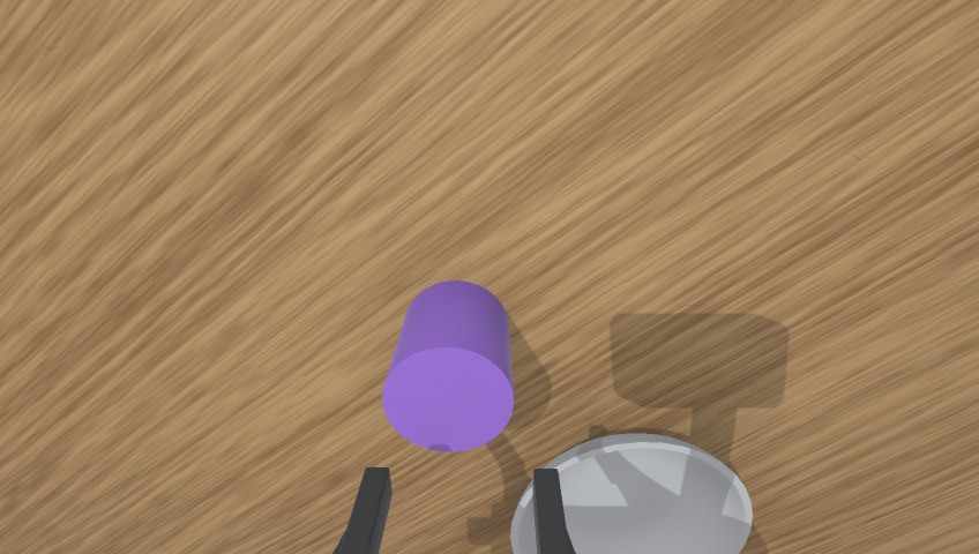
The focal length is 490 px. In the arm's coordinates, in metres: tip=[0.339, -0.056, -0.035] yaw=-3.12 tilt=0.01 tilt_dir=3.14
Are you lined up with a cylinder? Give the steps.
Cylinder: pixel (451, 369)
Spot straight below the gripper: (466, 404)
Offset right in the image ≈ -0.004 m
Offset up in the image ≈ 0.013 m
Image right, in the arm's axes = (cos(yaw), sin(yaw)) = (cos(-3.12), sin(-3.12)) = (-1.000, -0.022)
Image up, in the arm's axes = (-sin(yaw), cos(yaw)) = (0.022, -1.000)
Move = offset right × image right + offset up × image up = -0.004 × (-1.000, -0.022) + 0.013 × (0.022, -1.000) = (0.004, -0.013) m
Goal = tip + move = (0.339, -0.056) + (0.004, -0.013) = (0.343, -0.069) m
Length of the move = √(0.004² + (-0.013)²) = 0.014 m
Lined up (within 0.02 m)? 0.014 < 0.02, so yes
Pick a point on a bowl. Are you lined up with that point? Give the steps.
Bowl: pixel (643, 500)
Spot straight below the gripper: (466, 404)
Offset right in the image ≈ 0.078 m
Offset up in the image ≈ -0.089 m
Image right, in the arm's axes = (cos(yaw), sin(yaw)) = (cos(-3.12), sin(-3.12)) = (-1.000, -0.022)
Image up, in the arm's axes = (-sin(yaw), cos(yaw)) = (0.022, -1.000)
Move = offset right × image right + offset up × image up = 0.078 × (-1.000, -0.022) + (-0.089) × (0.022, -1.000) = (-0.080, 0.087) m
Goal = tip + move = (0.339, -0.056) + (-0.080, 0.087) = (0.259, 0.031) m
Length of the move = √((-0.080)² + 0.087²) = 0.118 m
Lined up (within 0.02 m)? 0.118 ≥ 0.02, so no
